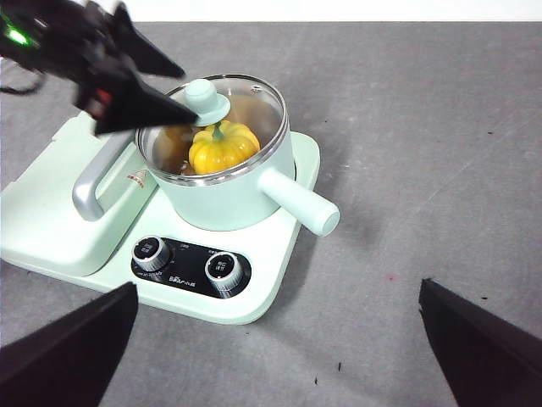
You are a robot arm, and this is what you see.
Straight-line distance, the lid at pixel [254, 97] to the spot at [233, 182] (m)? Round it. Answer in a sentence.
The spot at [233, 182] lies at a distance from the lid at pixel [254, 97] of about 0.12 m.
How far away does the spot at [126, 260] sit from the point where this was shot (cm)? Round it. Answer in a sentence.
Measured from the camera, the spot at [126, 260] is 41 cm away.
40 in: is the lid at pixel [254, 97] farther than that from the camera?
Nope
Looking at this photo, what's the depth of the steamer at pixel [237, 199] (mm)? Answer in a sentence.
The depth of the steamer at pixel [237, 199] is 378 mm.
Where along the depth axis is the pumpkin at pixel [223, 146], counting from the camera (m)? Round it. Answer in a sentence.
In camera coordinates, the pumpkin at pixel [223, 146] has a depth of 0.42 m.
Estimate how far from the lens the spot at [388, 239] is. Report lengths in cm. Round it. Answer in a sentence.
The spot at [388, 239] is at a depth of 44 cm.
